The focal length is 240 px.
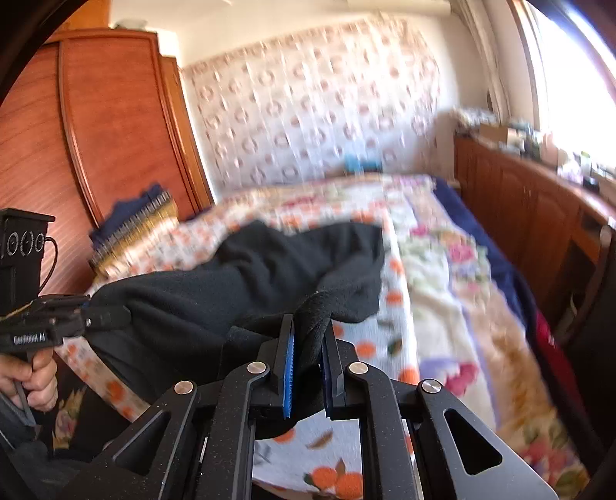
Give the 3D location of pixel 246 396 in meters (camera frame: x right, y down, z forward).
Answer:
(-0.018, 0.042, 0.064)

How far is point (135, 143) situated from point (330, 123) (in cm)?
154.1

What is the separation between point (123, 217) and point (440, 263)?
3.088ft

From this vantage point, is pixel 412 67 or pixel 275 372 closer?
pixel 275 372

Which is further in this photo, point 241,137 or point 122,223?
point 241,137

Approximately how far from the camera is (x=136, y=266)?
462mm

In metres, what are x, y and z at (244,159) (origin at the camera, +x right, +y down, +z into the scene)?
(-0.575, -0.941, 2.042)

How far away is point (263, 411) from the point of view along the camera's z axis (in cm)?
6.5

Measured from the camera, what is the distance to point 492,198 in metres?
1.253

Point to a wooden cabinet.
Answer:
(520, 207)

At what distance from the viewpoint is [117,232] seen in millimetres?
467

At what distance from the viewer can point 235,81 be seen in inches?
63.32

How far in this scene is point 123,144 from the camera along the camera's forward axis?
27.34 inches

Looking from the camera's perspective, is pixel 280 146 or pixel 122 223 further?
pixel 280 146

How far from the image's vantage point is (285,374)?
7.6 centimetres

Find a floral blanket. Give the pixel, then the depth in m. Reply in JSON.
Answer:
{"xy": [462, 307], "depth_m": 0.527}

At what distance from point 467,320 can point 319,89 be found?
195.4cm

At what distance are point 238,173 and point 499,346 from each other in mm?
2295

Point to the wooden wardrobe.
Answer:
(97, 135)

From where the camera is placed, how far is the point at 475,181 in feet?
4.752
